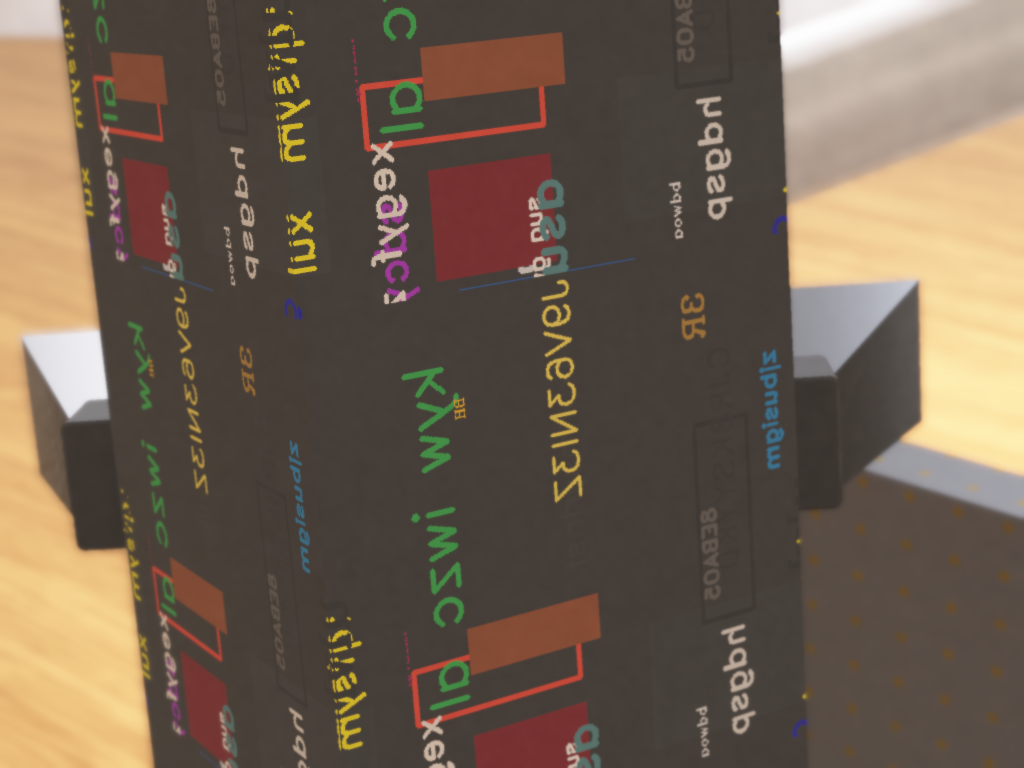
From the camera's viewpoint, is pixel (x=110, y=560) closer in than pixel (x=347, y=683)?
No
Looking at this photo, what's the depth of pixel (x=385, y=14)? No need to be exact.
Its depth is about 8 inches.
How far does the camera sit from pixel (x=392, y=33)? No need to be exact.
Roughly 8 inches from the viewpoint.
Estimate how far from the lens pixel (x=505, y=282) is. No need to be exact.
Somewhere near 9 inches.
